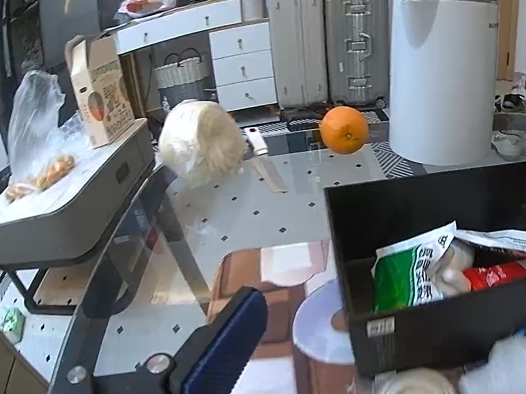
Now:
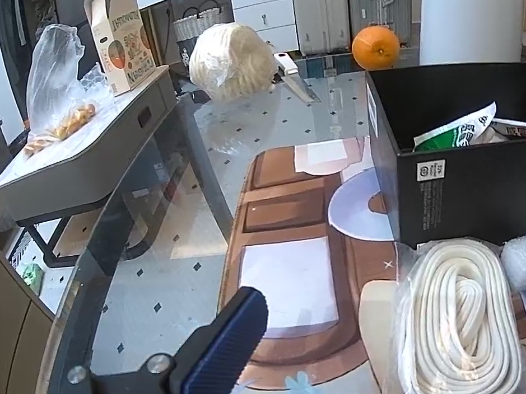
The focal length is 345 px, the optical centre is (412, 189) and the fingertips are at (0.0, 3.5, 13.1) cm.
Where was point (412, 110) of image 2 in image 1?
[372, 225]
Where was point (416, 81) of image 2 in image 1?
[375, 195]
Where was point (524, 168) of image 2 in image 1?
[479, 307]
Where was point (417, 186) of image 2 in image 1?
[369, 340]
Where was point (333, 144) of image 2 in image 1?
[298, 248]
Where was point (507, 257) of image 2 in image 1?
[462, 386]
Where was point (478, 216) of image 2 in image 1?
[433, 351]
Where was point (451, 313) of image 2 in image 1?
out of view
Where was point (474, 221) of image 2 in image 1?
[431, 351]
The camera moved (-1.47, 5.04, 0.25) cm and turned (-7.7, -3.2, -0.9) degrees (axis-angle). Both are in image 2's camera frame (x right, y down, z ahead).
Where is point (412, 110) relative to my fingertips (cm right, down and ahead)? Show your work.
Match in image 1: (372, 225)
Lens distortion: small
Without the rotation = (372, 225) rotated by (7.7, 3.2, 0.9) degrees = (391, 178)
Disparity in y = 178 - 110 = 68 px
Pixels from centre = 178 - 189 = -11 px
Depth = (focal length * move down - pixels from centre * move ahead) / disparity = (345 * 5.04 - (-11) * 0.25) / 68 = (1738.8 - (-2.75)) / 68 = 1741.55 / 68 = 25.6 cm
Right of the camera = (x - centre x) * depth / focal length = (412 - 412) * 25.6 / 345 = 0.0 cm
Down from the camera = (y - centre y) * depth / focal length = (110 - 189) * 25.6 / 345 = -5.9 cm
Offset = (right, down, depth) - fingertips = (0.0, -5.9, 25.6) - (0.0, 3.5, 13.1) = (0.0, -9.4, 12.5) cm
Between the fingers? no
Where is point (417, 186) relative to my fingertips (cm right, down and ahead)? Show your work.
Match in image 1: (369, 340)
Lens distortion: too large to triangulate
Depth by eye ≈ 15.7 cm
Right of the camera = (x - centre x) * depth / focal length = (417 - 412) * 15.7 / 345 = 0.2 cm
Down from the camera = (y - centre y) * depth / focal length = (186 - 189) * 15.7 / 345 = -0.1 cm
Offset = (right, down, depth) - fingertips = (0.2, -0.1, 15.7) - (0.0, 3.5, 13.1) = (0.2, -3.6, 2.6) cm
Between the fingers? no
